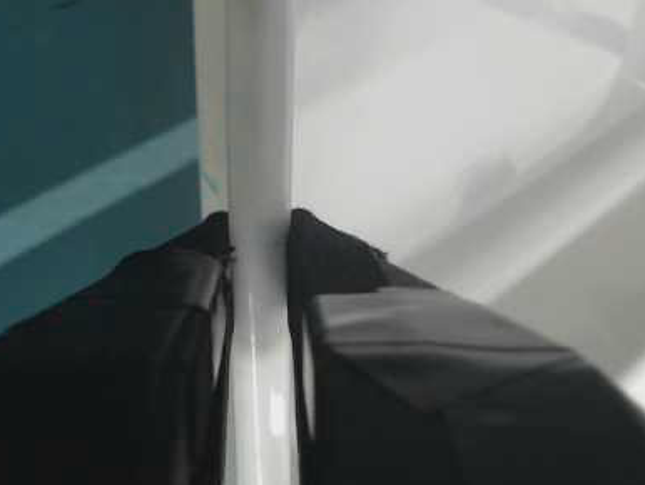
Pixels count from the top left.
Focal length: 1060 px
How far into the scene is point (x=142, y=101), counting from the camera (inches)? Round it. About 10in.
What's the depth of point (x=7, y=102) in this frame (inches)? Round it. About 9in.
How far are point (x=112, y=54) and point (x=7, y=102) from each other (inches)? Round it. About 1in.
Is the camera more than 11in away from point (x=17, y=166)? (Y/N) N.
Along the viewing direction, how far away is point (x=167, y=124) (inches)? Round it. About 10in.
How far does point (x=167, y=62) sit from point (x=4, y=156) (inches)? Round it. About 2in.
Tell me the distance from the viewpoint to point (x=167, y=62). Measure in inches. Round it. About 10in.
